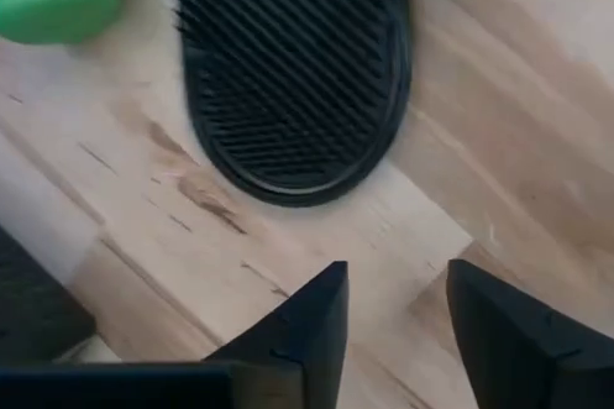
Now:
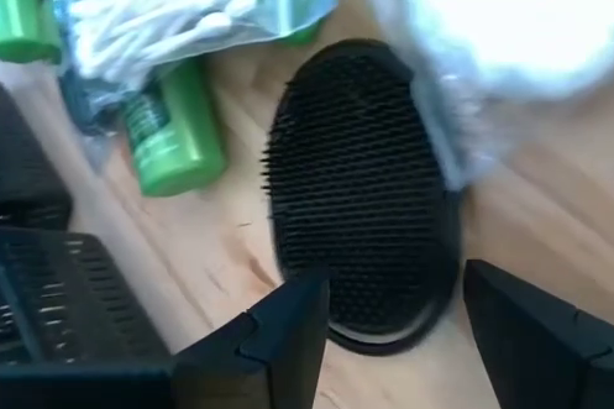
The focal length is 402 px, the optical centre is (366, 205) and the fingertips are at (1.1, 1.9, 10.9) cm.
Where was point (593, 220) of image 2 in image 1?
[524, 49]
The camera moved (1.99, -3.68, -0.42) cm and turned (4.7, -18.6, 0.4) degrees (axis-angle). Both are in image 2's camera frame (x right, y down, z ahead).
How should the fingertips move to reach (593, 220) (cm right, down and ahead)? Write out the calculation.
Same point in image 1: (524, 49)
Lens distortion: small
Without the rotation = (524, 49) rotated by (-4.7, 18.6, -0.4) degrees = (694, 56)
Disparity in y = 56 - 220 = -164 px
Pixels from centre = 56 - 205 = -149 px
Depth = (focal length * move down - pixels from centre * move ahead) / disparity = (402 * (-3.68) - (-149) * (-0.42)) / (-164) = (-1479.36 - 62.58) / (-164) = -1541.94 / (-164) = 9.4 cm
Right of the camera = (x - centre x) * depth / focal length = (593 - 366) * 9.4 / 402 = 5.3 cm
Down from the camera = (y - centre y) * depth / focal length = (220 - 205) * 9.4 / 402 = 0.4 cm
Offset = (right, down, depth) - fingertips = (5.3, 0.4, 9.4) - (1.1, 1.9, 10.9) = (4.2, -1.5, -1.5) cm
Is that point where the fingertips would close? no
